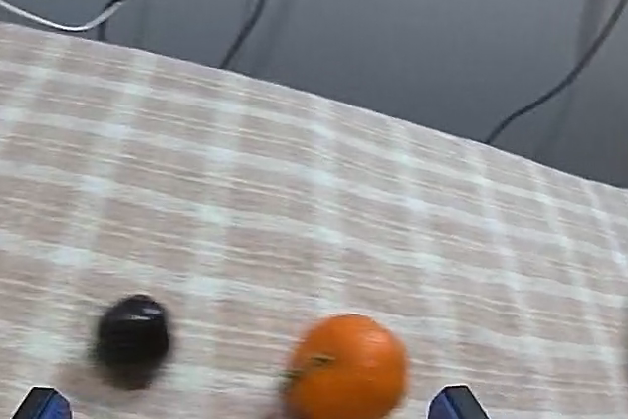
**Measured horizontally, which is nearer the right border of the photo: the dark fruit at 133,339 or the small mandarin at 347,372?
a. the dark fruit b. the small mandarin**
b. the small mandarin

**If a detector's box slid from the dark fruit at 133,339 onto the small mandarin at 347,372 by mistake, did it slide left or right?
a. right b. left**
a. right

